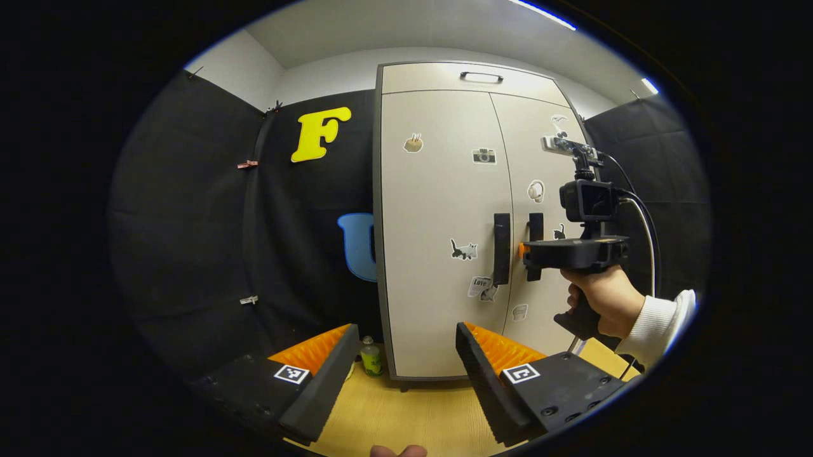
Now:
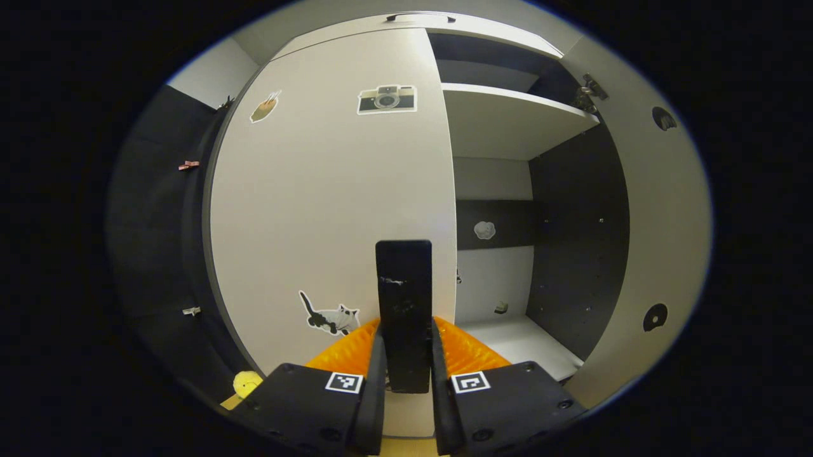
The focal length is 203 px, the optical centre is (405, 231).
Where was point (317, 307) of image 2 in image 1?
[459, 246]
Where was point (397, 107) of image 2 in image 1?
[489, 162]
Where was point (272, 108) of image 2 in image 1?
[421, 146]
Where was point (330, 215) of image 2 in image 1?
[468, 206]
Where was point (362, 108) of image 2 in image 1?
[475, 160]
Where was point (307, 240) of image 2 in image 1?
[457, 216]
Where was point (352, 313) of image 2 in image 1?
[474, 247]
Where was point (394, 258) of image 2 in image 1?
[500, 219]
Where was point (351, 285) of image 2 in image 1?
[476, 233]
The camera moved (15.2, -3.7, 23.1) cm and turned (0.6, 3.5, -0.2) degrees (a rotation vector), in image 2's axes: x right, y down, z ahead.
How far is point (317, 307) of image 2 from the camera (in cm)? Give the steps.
Same point in image 1: (459, 246)
Lens distortion: too large to triangulate
Estimated depth ~ 14.8 cm
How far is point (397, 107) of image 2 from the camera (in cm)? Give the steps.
Same point in image 1: (489, 162)
Lens distortion: too large to triangulate
Estimated depth ~ 13.8 cm
